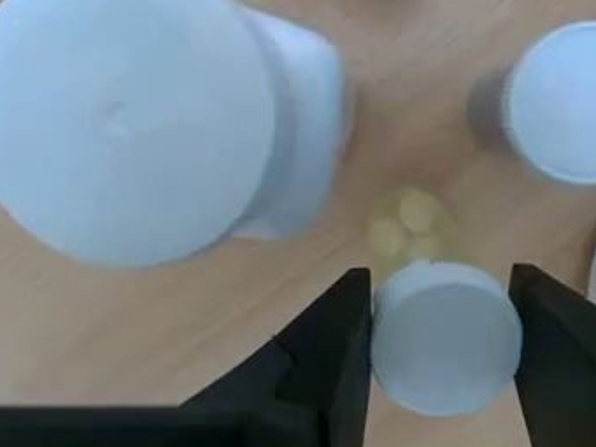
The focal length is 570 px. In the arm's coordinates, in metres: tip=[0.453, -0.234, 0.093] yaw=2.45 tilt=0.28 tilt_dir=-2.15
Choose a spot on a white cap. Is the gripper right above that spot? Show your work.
White cap: at (446, 353)
Going straight down, the gripper lands at: (435, 293)
Offset right in the image ≈ 0.001 m
Offset up in the image ≈ -0.006 m
Image right, in the arm's axes = (cos(yaw), sin(yaw)) = (cos(2.45), sin(2.45)) = (-0.770, 0.638)
Image up, in the arm's axes = (-sin(yaw), cos(yaw)) = (-0.638, -0.770)
Move = offset right × image right + offset up × image up = 0.001 × (-0.770, 0.638) + (-0.006) × (-0.638, -0.770) = (0.003, 0.005) m
Target = tip + move = (0.453, -0.234) + (0.003, 0.005) = (0.456, -0.229) m
Length of the move = √(0.003² + 0.005²) = 0.006 m
Lined up (within 0.02 m)? 0.006 < 0.02, so yes
